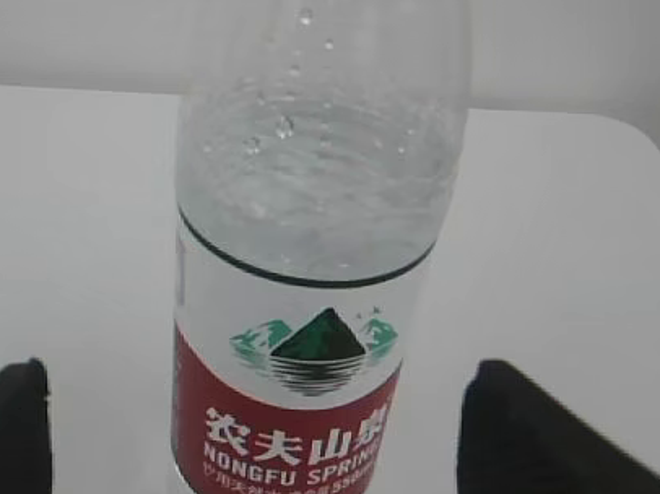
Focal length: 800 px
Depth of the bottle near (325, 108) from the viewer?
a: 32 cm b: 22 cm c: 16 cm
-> c
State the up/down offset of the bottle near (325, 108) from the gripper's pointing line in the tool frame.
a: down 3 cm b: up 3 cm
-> b
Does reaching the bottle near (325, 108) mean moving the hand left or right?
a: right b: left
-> a
